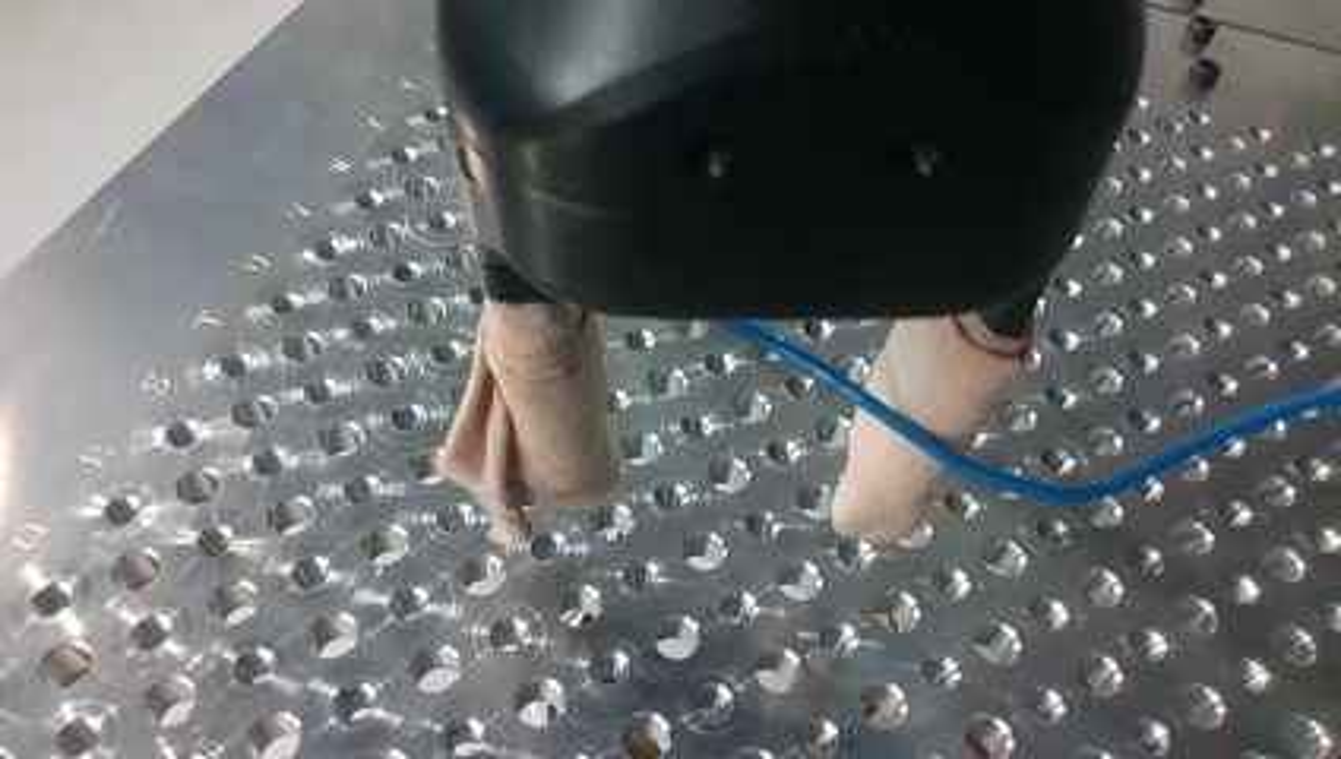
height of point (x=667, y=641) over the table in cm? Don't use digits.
Zero centimetres.
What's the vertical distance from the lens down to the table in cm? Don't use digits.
Seventeen centimetres.
